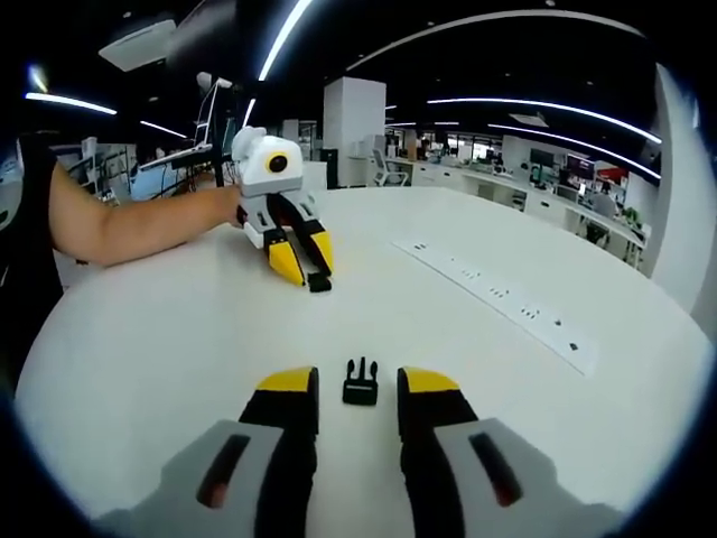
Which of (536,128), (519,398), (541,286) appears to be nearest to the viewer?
(519,398)

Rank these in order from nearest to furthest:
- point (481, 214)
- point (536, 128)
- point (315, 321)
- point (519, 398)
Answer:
point (519, 398) < point (315, 321) < point (481, 214) < point (536, 128)

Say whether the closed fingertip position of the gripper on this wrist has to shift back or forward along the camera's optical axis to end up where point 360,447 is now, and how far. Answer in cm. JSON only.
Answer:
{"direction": "back", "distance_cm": 3.4}

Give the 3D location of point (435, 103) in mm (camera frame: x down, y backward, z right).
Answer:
(-3838, -4323, 1812)

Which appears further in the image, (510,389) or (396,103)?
(396,103)

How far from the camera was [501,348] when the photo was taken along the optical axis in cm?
15.1

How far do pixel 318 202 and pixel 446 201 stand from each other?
363mm

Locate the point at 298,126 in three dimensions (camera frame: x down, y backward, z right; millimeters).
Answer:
(-3496, -4938, -1457)

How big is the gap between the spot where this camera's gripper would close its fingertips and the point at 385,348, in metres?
0.031

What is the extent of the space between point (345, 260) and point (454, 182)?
2.555m

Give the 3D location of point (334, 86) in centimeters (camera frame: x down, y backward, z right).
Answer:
(-382.4, -389.5, -49.1)

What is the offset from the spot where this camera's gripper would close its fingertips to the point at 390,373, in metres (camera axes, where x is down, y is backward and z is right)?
(0.012, -0.010, 0.009)

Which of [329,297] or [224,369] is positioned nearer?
[224,369]

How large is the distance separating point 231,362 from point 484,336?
191 millimetres

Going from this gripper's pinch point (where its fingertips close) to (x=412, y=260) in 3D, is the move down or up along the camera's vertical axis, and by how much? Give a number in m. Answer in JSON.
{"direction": "up", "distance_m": 0.064}

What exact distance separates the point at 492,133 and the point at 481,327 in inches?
230.50

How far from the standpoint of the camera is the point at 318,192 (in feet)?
2.184

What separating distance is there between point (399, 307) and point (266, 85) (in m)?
5.863

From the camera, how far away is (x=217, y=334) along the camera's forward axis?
6.30 inches

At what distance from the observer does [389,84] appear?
160.52 inches

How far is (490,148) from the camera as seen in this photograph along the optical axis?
4235 mm

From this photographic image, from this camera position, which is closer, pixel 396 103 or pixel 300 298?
pixel 300 298

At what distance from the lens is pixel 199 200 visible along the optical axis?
28.5 centimetres

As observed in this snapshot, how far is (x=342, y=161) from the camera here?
14.403ft

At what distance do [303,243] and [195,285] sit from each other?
0.137 m

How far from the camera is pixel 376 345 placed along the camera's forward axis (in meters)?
0.160

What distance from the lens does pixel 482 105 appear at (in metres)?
3.751
